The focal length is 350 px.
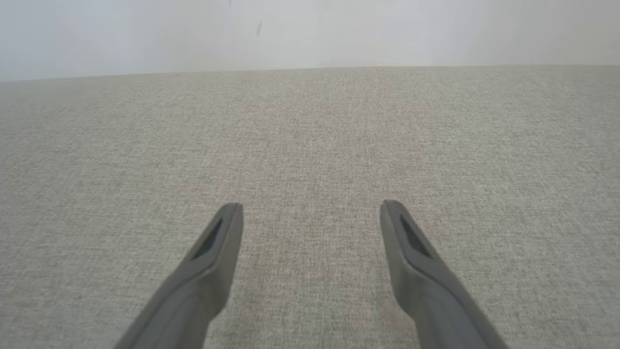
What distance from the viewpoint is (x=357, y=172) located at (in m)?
0.177

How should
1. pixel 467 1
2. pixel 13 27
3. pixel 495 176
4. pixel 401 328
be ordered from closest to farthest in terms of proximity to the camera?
pixel 401 328
pixel 495 176
pixel 467 1
pixel 13 27

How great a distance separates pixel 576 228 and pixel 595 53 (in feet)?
1.409

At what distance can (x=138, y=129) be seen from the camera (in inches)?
8.92

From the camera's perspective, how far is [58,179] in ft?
0.616

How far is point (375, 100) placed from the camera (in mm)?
247

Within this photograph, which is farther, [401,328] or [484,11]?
[484,11]

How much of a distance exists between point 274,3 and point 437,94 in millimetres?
288

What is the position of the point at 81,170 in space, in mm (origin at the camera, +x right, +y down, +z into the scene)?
(-126, -2, 193)

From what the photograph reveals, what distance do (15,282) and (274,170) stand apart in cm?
12.0

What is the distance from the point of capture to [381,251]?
0.450 ft

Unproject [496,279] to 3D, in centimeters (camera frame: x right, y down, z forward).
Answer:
(7.1, 4.0, 12.4)

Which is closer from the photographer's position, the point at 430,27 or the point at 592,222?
the point at 592,222

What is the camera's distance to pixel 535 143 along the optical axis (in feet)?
0.636

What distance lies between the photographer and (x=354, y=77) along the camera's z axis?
0.286 meters

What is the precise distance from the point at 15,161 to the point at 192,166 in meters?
0.111

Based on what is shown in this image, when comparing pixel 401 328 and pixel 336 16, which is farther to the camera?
pixel 336 16

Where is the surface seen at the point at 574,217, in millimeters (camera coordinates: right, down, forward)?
(118, 19, 145)

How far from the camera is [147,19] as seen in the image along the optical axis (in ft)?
1.574

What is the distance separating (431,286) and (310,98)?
7.68 inches

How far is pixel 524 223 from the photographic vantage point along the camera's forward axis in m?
0.144

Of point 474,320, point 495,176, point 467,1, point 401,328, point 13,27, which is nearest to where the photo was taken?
point 474,320

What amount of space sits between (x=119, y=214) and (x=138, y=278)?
4.1cm
